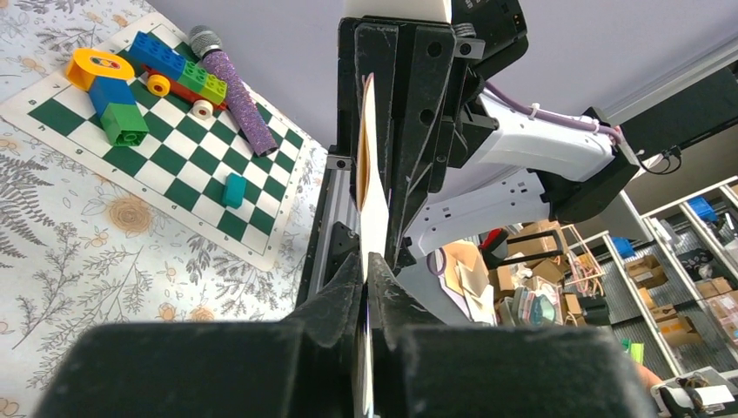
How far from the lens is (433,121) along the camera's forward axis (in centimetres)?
20.0

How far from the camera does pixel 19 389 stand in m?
0.29

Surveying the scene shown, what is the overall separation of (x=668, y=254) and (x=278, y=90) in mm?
4100

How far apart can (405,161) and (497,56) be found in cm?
15.4

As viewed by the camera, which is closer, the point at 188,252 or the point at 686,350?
the point at 188,252

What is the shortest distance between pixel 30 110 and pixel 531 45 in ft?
2.35

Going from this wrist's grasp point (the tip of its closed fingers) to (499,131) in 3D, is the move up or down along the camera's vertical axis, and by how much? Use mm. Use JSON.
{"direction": "up", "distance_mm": 95}

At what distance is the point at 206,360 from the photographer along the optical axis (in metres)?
0.03

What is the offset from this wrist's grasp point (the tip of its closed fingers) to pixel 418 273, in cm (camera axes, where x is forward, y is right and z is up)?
(66.5, 10.5, -11.3)

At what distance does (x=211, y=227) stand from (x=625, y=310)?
4.15 metres

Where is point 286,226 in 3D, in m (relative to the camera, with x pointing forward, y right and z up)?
(0.588, -0.132, -0.022)

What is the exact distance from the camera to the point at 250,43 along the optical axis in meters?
0.67

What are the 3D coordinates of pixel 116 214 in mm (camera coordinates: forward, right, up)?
(402, -276, -2)

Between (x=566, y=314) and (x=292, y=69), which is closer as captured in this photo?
(x=292, y=69)

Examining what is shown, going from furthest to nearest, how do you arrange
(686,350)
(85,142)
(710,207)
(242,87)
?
(710,207), (686,350), (242,87), (85,142)

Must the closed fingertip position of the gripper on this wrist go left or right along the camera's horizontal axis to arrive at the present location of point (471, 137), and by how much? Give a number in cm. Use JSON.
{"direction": "right", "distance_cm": 9.2}

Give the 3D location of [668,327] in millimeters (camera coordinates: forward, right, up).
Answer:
(3269, 2634, -1014)

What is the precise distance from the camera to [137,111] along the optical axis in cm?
44.5

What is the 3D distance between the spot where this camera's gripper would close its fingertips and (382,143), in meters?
0.07

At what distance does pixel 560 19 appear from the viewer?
0.62 m

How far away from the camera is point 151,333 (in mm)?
33

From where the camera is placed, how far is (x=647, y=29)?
2.064ft

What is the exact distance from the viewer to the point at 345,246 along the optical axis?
2.144 feet

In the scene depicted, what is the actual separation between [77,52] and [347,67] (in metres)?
0.41

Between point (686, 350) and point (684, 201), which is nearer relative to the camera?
point (686, 350)

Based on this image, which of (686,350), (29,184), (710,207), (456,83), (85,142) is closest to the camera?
(456,83)

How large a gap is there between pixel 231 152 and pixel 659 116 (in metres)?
0.89
